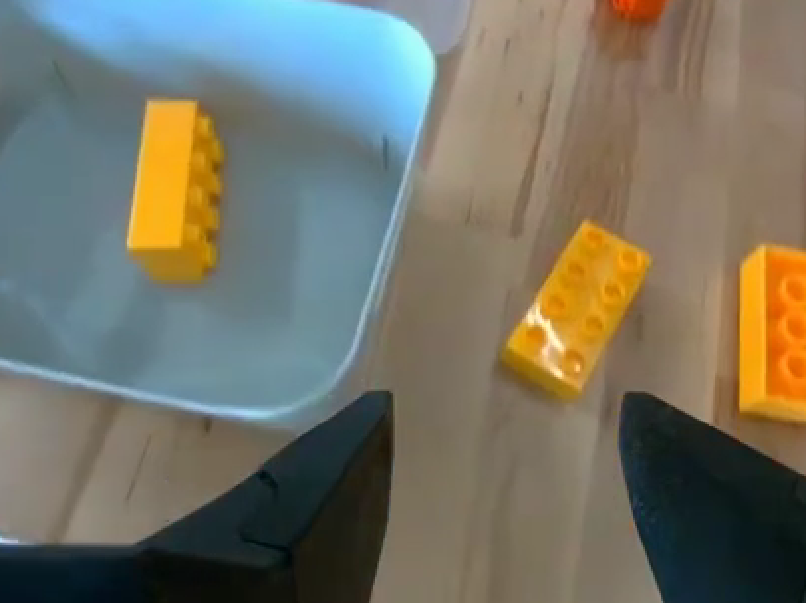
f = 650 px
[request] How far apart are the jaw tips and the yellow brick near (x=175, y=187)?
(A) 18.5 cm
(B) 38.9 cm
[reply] (A) 18.5 cm
